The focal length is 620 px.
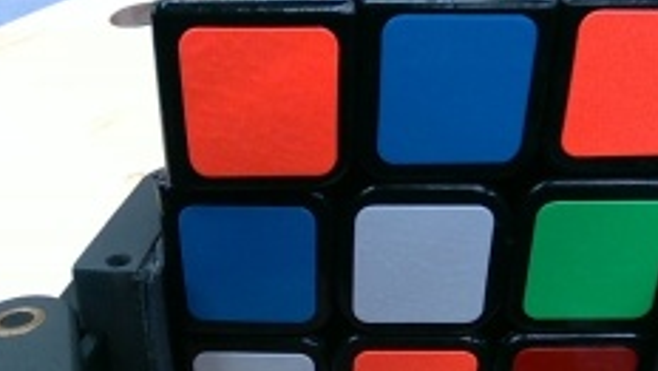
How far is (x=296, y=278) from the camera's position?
0.077 metres

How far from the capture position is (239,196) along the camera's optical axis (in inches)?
2.89

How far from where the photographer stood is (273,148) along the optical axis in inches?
2.80

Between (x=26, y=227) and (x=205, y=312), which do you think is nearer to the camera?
(x=205, y=312)

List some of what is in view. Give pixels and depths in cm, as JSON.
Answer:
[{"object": "cube", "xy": [438, 219], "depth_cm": 7.4}]

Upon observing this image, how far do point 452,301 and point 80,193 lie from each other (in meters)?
0.244

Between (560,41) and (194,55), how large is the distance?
4.0cm

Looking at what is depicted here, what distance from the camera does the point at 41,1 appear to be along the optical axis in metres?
1.591

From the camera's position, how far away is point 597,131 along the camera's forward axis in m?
0.071

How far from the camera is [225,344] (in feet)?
0.263

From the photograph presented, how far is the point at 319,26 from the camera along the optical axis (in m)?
0.066

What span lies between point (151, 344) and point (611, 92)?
61 mm

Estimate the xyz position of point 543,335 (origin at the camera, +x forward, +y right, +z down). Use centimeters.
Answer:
(7.9, 2.8, 1.9)

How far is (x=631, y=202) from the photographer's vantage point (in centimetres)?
7.3

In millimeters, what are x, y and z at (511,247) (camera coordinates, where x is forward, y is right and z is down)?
(76, 22, 8)

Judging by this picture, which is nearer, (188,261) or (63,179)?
(188,261)

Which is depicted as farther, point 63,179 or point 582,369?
point 63,179

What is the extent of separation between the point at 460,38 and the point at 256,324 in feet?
0.141
